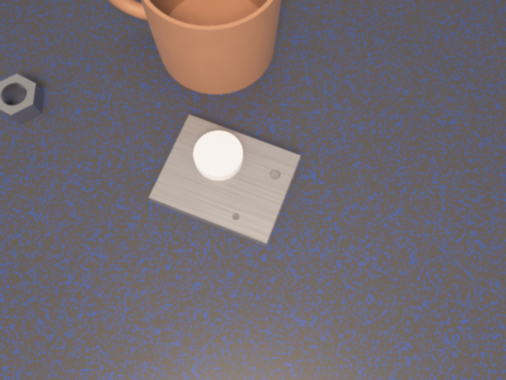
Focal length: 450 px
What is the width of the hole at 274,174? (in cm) 0.7
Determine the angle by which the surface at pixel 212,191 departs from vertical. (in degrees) 90
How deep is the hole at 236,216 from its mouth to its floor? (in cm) 0.4
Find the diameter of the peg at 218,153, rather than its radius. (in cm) 3.0
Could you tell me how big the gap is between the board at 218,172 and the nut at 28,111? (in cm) 9.2
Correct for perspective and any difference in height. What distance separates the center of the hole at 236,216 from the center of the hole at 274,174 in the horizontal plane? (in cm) 3.6
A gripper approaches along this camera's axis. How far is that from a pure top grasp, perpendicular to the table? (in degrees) 18
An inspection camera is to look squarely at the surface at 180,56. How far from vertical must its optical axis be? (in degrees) 89
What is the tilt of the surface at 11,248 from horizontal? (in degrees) 0
